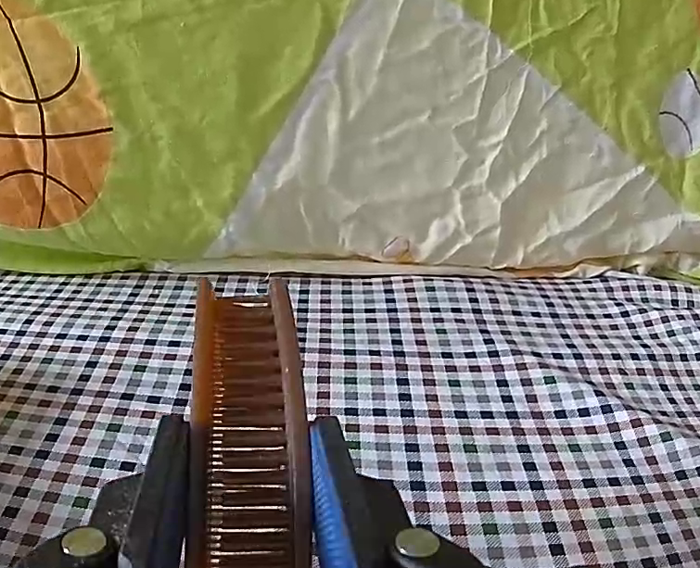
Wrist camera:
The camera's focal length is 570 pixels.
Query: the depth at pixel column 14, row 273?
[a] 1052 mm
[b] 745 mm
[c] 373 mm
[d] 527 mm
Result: c
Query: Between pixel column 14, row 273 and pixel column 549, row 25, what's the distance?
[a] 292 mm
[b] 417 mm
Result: b
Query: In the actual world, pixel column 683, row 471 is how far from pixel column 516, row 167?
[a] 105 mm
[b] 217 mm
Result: b
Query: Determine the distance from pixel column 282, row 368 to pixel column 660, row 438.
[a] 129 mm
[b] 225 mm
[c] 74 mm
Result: b
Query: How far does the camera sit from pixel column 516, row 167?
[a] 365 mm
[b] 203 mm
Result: a
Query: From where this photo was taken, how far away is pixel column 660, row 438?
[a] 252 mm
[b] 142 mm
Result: a
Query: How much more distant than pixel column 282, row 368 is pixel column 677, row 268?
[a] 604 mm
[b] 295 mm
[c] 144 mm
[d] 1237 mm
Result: b
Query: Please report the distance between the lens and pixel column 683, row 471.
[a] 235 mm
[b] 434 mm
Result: a
